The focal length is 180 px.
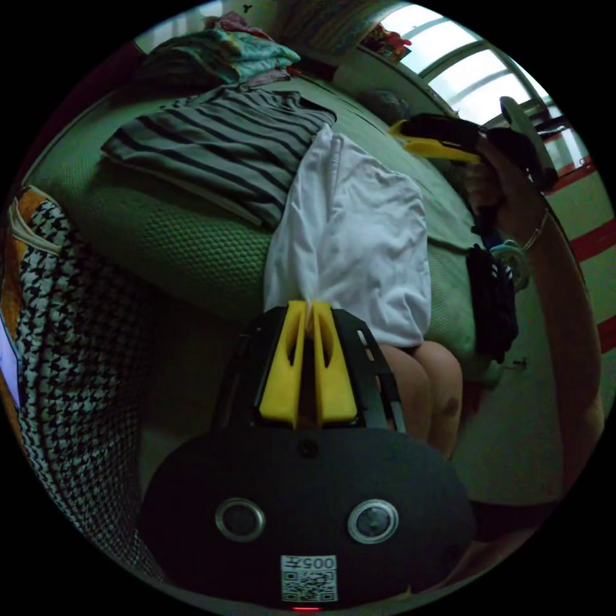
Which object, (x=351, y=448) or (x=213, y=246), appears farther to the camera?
(x=213, y=246)

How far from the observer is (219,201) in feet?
0.593

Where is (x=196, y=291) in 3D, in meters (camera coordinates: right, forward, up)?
(-0.148, 0.204, 0.028)

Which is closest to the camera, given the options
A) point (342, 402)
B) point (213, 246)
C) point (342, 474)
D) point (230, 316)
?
point (342, 474)

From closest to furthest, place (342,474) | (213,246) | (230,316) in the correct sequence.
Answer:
(342,474) → (213,246) → (230,316)

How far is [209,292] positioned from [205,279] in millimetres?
19

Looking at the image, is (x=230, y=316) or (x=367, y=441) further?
(x=230, y=316)

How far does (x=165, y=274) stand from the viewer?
0.596 ft

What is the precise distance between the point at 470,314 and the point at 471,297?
0.091 meters

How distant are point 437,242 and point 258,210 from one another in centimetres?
51.6

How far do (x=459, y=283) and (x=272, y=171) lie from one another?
0.597 meters

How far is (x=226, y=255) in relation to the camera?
0.196 meters

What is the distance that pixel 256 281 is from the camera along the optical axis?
21.5 centimetres

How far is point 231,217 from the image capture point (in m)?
0.194

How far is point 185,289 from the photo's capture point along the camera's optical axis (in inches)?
7.86

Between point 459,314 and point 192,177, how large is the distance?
0.642 m

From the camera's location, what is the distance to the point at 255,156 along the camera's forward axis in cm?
19.0

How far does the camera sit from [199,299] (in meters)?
0.212

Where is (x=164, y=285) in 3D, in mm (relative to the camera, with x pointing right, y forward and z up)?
(-194, 191, 38)

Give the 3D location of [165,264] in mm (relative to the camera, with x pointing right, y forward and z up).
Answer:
(-179, 174, 61)

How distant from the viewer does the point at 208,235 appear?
0.603 feet

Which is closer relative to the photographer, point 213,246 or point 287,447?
point 287,447

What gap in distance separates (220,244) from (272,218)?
7.2 cm
